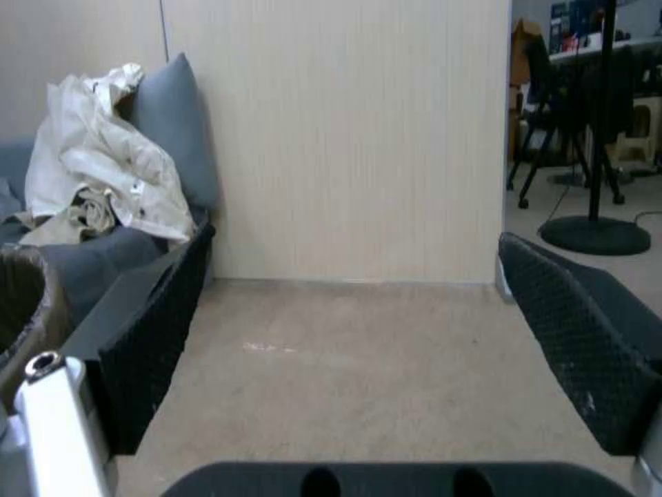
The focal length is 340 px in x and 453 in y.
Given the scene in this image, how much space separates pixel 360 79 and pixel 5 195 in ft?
5.504

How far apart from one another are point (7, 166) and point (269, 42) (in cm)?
138.0

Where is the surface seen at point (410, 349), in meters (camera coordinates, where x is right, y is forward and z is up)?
(0.223, 0.968, -0.220)

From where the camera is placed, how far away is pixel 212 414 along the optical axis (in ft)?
2.702

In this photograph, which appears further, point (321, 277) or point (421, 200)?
point (321, 277)

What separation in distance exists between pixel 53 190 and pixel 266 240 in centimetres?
78.0

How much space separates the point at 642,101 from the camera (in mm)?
2816

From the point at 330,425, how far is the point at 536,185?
95.05 inches

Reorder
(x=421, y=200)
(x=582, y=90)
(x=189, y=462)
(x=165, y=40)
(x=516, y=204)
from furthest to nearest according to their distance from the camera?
(x=516, y=204) > (x=582, y=90) > (x=165, y=40) > (x=421, y=200) > (x=189, y=462)

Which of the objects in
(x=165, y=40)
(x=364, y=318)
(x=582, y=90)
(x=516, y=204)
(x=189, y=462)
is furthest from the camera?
(x=516, y=204)

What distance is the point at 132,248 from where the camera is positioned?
1.057 metres

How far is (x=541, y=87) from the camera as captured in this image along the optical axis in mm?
2054

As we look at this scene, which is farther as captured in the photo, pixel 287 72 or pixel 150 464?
pixel 287 72

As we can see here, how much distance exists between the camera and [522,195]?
80.31 inches

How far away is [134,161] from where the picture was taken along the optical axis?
118.4 centimetres

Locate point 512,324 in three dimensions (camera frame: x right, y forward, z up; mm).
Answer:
(549, 1022, -175)

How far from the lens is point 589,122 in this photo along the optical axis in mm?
1869

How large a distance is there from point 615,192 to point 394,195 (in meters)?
1.570

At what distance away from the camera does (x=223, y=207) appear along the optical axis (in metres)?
1.439

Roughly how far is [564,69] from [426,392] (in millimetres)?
1828

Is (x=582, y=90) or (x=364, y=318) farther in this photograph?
(x=582, y=90)

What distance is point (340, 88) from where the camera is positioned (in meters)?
1.229

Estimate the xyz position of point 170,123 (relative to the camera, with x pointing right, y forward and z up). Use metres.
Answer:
(-0.614, 1.263, 0.352)
